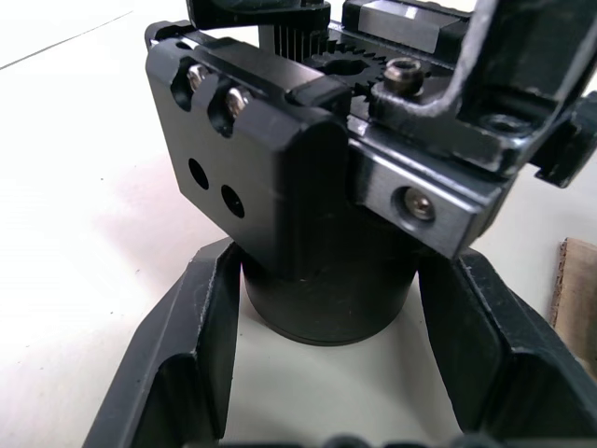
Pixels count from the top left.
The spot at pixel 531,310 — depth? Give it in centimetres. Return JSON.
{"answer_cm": 6.2}
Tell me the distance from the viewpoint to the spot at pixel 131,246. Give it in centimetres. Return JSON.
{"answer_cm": 11.3}
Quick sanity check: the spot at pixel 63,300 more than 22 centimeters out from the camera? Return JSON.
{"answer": false}
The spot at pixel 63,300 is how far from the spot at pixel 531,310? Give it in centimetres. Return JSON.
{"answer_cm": 11.2}
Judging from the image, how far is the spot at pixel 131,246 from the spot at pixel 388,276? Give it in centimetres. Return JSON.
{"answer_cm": 7.9}
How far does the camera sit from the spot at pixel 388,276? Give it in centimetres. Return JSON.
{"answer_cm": 7.7}
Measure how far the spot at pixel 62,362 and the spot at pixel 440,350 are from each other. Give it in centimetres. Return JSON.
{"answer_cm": 8.9}
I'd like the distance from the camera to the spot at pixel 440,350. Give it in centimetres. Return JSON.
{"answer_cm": 7.6}
